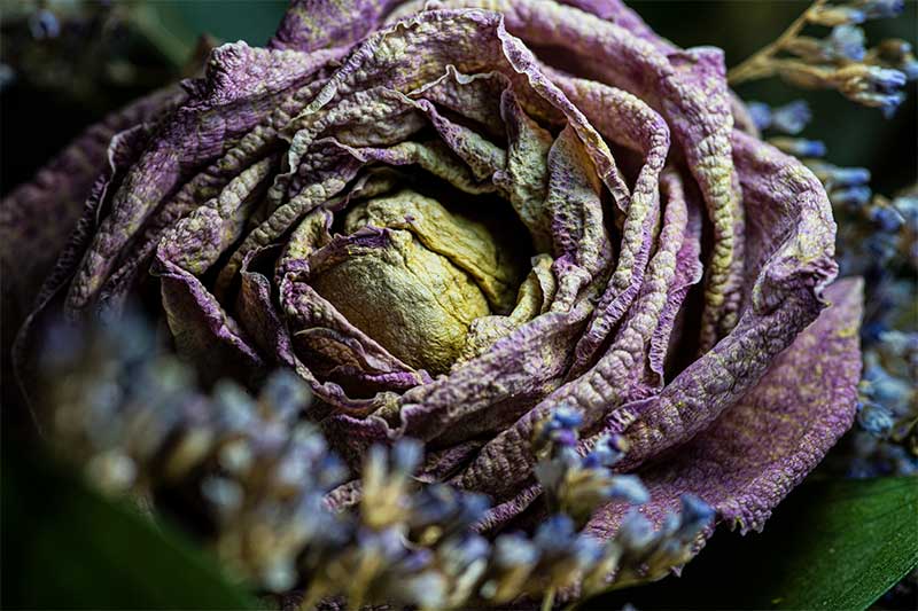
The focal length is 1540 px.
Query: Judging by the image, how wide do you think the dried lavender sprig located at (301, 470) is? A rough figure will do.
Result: 11 mm
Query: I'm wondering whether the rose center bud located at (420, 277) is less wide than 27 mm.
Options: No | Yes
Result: Yes
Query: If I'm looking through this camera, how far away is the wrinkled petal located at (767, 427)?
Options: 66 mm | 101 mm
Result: 101 mm
